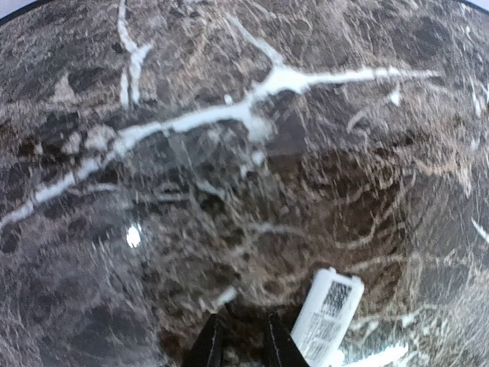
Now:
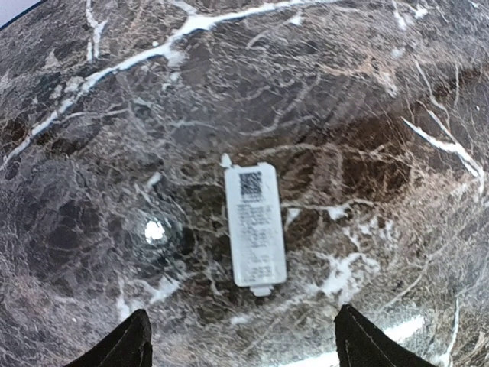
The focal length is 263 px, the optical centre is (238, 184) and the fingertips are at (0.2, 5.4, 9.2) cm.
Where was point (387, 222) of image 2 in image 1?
[443, 321]
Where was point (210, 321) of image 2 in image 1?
out of view
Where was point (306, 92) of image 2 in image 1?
[403, 196]
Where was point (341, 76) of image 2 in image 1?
[432, 175]
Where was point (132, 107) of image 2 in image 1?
[195, 194]
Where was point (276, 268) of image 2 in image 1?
out of view
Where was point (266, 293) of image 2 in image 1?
out of view
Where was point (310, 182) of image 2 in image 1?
[393, 294]
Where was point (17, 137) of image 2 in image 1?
[14, 197]
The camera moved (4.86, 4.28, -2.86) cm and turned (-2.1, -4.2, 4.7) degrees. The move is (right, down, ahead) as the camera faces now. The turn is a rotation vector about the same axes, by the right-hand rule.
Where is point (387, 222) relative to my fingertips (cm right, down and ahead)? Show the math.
Same point in image 1: (443, 321)
Lens distortion: too large to triangulate
Depth by eye ≈ 12.3 cm
Right of the camera ≈ 7.9 cm
Down from the camera ≈ 2.0 cm
From the fingertips = (right, down, depth) − fingertips = (7.9, 2.0, 12.3) − (0.2, 5.4, 9.2) = (7.7, -3.4, 3.1) cm
Between the fingers? no
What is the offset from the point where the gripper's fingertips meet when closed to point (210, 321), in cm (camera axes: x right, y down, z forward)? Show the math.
Same point in image 1: out of view, so can't triangulate
Depth by eye ≈ 12.2 cm
Right of the camera ≈ -1.4 cm
Down from the camera ≈ 7.0 cm
From the fingertips = (right, down, depth) − fingertips = (-1.4, 7.0, 12.2) − (0.2, 5.4, 9.2) = (-1.6, 1.6, 3.0) cm
Between the fingers? no
